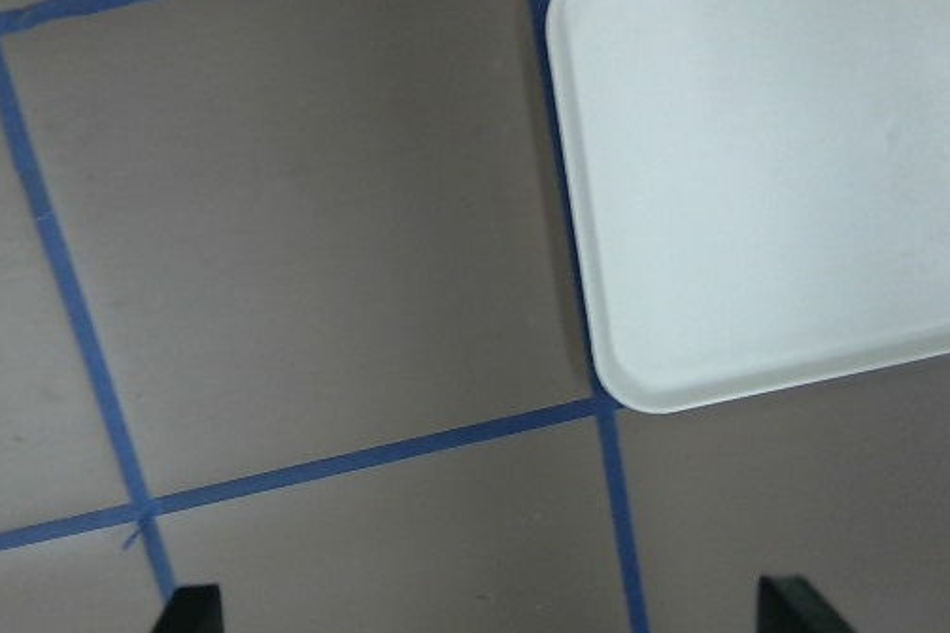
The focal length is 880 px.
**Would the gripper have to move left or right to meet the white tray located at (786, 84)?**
right

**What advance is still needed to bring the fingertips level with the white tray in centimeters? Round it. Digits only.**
26

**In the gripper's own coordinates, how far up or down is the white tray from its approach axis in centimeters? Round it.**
up 12

